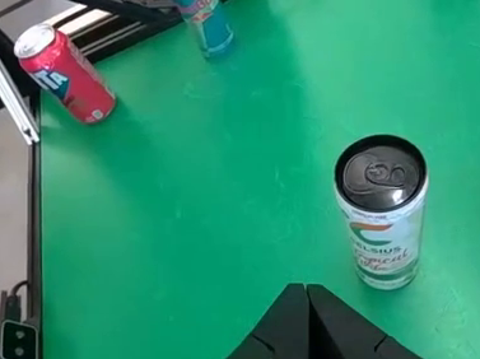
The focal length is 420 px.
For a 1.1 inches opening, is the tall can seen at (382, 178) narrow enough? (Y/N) N.
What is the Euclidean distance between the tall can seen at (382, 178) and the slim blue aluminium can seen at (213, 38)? Approximately 16.0 inches.
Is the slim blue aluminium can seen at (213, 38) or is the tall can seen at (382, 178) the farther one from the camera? The slim blue aluminium can.
